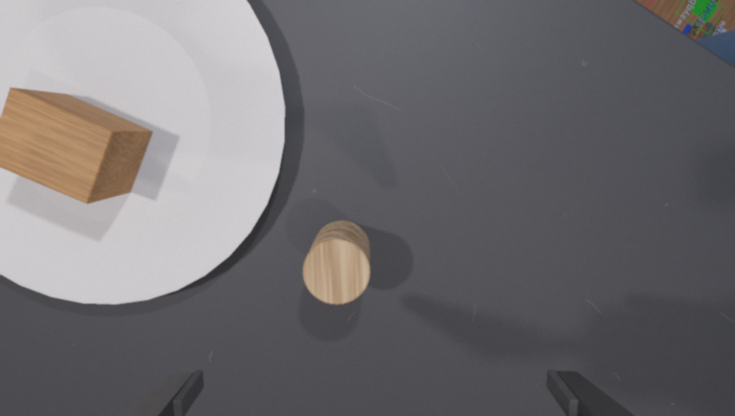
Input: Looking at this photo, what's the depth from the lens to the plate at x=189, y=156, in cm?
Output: 31.1
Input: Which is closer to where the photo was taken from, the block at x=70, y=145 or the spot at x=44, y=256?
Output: block at x=70, y=145
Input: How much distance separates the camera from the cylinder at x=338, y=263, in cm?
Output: 26.7
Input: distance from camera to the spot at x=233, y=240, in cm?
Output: 30.3
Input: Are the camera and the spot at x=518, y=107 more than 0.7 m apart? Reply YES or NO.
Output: NO
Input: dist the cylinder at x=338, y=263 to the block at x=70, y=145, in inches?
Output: 6.0
